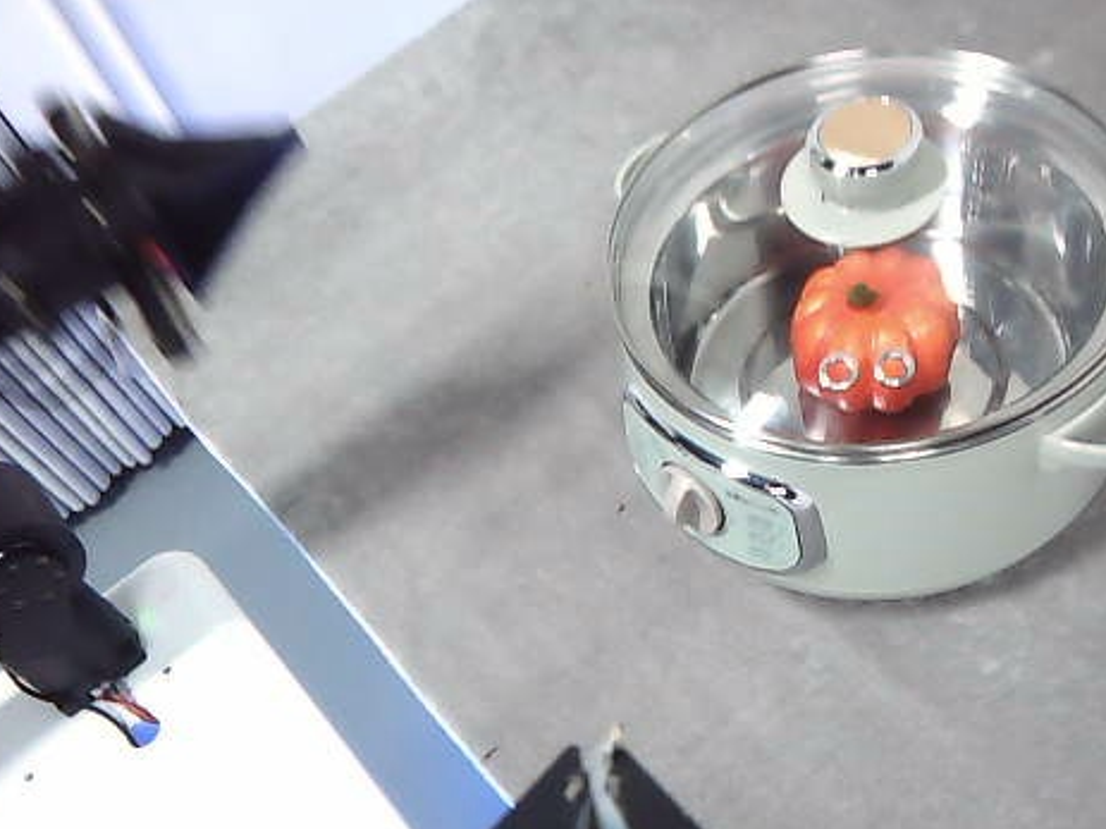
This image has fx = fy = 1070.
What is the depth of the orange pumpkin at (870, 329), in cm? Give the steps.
Actual size ≈ 7.8 cm
Edge pixels: (791, 329), (959, 329)
Apparent size = 959 - 791 = 168 px
Distance = focal length × actual size / apparent size = 1070 × 7.8 / 168 = 49.7 cm
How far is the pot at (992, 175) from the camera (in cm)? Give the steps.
Actual size ≈ 27.6 cm
Edge pixels: (815, 58), (964, 584)
Apparent size = √((964 - 815)² + (584 - 58)²) = 547 px
Distance = focal length × actual size / apparent size = 1070 × 27.6 / 547 = 54.0 cm
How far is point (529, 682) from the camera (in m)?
0.57
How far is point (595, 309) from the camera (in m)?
0.70
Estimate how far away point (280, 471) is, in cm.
68.4
